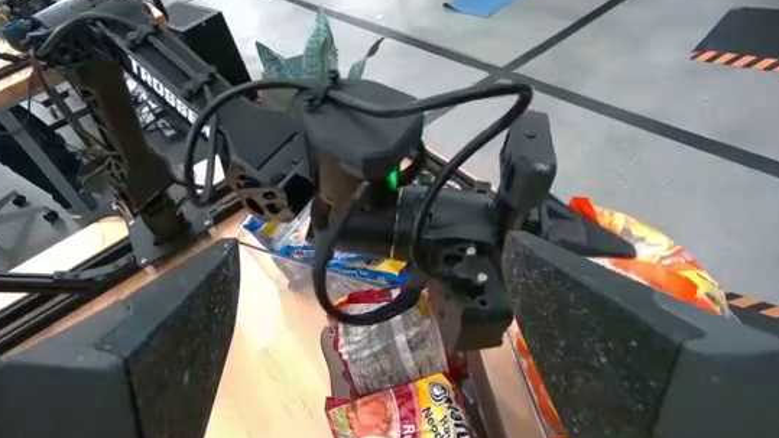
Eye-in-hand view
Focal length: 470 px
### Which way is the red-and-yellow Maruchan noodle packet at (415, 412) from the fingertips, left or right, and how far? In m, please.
right 0.060 m

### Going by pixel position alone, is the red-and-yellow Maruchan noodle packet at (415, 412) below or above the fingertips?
below

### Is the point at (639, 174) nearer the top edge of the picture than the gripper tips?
yes

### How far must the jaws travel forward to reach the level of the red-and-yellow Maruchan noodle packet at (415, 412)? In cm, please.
~19.6 cm

